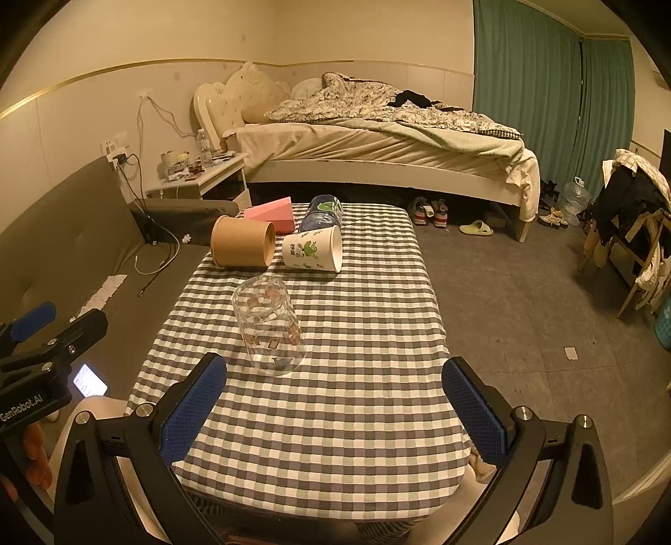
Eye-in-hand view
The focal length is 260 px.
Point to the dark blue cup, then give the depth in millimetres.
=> [323, 212], 424 millimetres
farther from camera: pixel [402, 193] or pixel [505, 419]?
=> I think pixel [402, 193].
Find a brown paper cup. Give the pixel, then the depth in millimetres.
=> [241, 246], 373 millimetres
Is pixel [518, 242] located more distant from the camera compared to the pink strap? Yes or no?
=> I'd need a view that shows the pink strap, and this one doesn't.
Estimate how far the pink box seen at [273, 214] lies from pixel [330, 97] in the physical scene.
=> Approximately 1508 millimetres.
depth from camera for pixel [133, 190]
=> It's 922 millimetres away.
